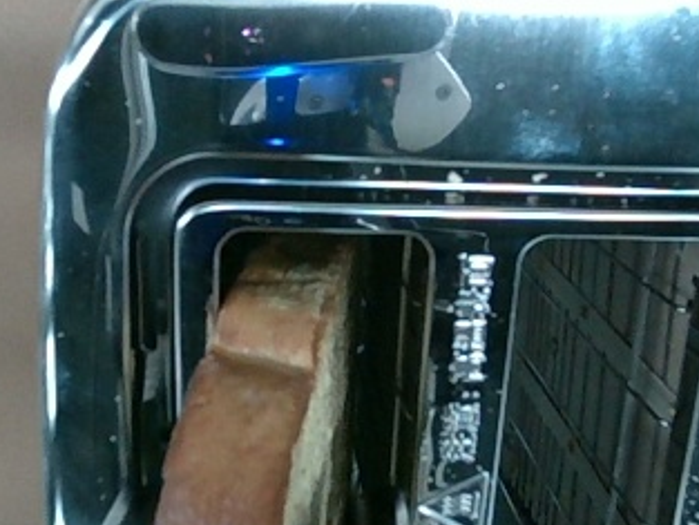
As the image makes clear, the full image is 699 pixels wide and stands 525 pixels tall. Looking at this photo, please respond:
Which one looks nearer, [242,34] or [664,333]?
[242,34]

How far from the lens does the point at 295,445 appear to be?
4.92 inches

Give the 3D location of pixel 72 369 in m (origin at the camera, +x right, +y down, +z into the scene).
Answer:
(-0.048, 0.019, 0.151)

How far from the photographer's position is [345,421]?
0.557 ft

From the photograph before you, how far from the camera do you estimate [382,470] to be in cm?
17.1

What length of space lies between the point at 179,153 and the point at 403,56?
0.039 metres

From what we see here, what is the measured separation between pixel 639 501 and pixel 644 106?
9.4 cm

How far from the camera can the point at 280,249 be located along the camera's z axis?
0.166 m

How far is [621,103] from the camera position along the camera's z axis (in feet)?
0.461

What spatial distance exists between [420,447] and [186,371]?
0.045 meters

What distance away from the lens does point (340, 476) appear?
167mm

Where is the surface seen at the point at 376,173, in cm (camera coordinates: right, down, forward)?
(0.4, -1.5, 14.2)

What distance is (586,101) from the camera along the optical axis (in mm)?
140

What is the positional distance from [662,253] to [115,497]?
0.116 metres

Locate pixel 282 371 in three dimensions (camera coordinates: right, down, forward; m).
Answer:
(-0.011, 0.017, 0.138)

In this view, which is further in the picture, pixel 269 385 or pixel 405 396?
pixel 405 396

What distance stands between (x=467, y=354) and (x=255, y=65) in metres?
0.062

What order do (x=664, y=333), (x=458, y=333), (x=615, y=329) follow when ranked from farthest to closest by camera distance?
1. (x=615, y=329)
2. (x=664, y=333)
3. (x=458, y=333)

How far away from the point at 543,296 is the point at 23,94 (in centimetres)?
19.6

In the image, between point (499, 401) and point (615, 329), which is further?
point (615, 329)

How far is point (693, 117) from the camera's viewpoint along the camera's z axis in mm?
142

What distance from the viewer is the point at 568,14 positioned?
0.444 feet

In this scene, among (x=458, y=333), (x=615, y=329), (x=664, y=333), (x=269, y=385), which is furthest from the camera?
(x=615, y=329)
